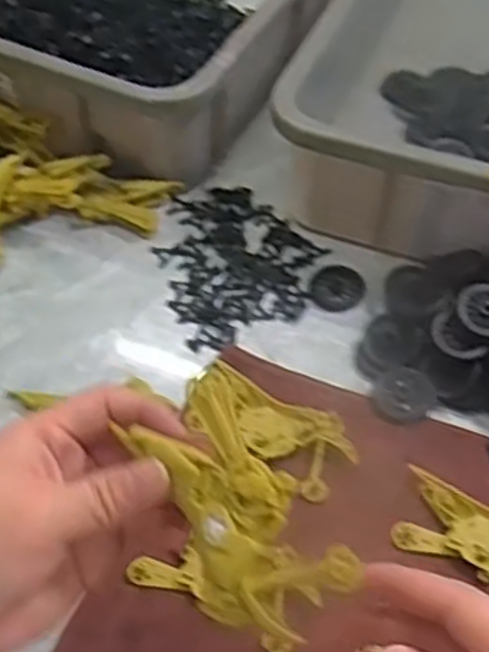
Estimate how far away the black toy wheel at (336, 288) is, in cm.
58.1
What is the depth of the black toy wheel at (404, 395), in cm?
52.6
